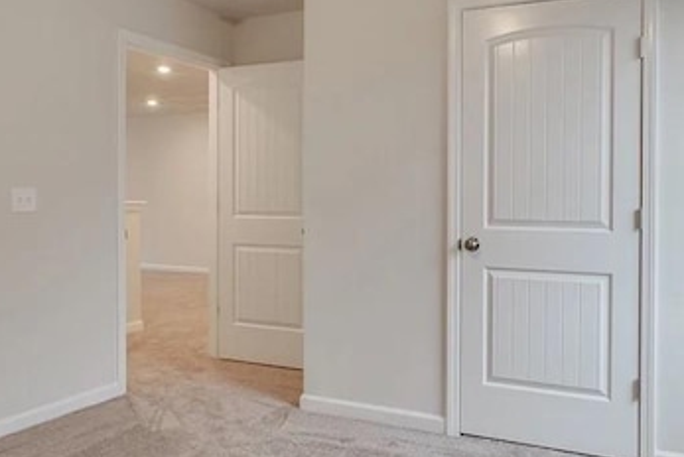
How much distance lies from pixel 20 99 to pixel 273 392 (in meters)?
2.02

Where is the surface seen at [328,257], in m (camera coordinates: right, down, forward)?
(-0.06, 0.15, 3.30)

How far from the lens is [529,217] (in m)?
2.73

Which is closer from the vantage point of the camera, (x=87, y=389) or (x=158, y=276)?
(x=87, y=389)

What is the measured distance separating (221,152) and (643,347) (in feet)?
9.85

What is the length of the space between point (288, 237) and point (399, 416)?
1.53 metres

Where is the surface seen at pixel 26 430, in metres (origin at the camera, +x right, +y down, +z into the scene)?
(-1.50, 0.97, 3.24)

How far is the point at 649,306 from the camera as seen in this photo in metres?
2.46

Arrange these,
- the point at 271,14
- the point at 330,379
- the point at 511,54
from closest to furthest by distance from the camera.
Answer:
the point at 511,54, the point at 330,379, the point at 271,14

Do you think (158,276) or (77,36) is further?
(158,276)

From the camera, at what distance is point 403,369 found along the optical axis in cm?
311

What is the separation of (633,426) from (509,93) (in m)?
1.55

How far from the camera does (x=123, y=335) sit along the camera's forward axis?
3779mm

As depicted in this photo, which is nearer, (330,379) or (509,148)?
(509,148)

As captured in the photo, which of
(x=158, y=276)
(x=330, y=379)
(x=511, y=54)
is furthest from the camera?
(x=158, y=276)

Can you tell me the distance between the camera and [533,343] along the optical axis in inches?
109

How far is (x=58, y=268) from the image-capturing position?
342cm

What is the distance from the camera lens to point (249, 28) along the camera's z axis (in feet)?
14.7

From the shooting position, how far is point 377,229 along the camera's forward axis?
10.3 feet

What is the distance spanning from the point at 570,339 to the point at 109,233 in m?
2.55

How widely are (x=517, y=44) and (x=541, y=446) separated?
1.81m

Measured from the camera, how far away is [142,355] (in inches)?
183

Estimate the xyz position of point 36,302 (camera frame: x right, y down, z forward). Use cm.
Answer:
(-150, 36, 332)
